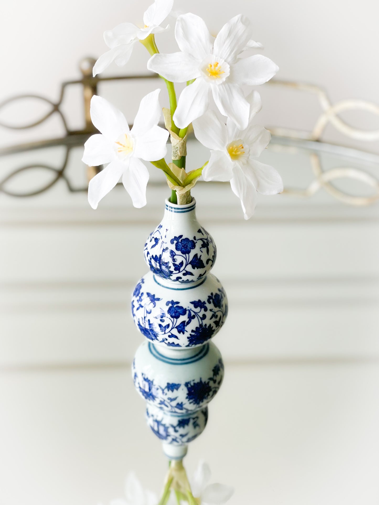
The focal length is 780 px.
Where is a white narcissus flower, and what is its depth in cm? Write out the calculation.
Position in the image: (212, 68)
Edges: (153, 54), (261, 84)
Span in the image = sqrt((261 - 153)^2 + (84 - 54)^2) = 112 px
Actual span: about 6.0 cm
Depth = focal length * actual span / span in the image = 780 * 6.0 / 112 = 41.8 cm
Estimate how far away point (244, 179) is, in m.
0.438
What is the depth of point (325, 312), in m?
0.636
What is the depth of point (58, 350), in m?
0.586
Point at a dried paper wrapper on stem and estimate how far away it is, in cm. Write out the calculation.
Position in the image: (175, 138)
Edges: (164, 107), (181, 156)
Span in the image = sqrt((181 - 164)^2 + (156 - 107)^2) = 52 px
Actual span: about 3.0 cm
Depth = focal length * actual span / span in the image = 780 * 3.0 / 52 = 45.0 cm
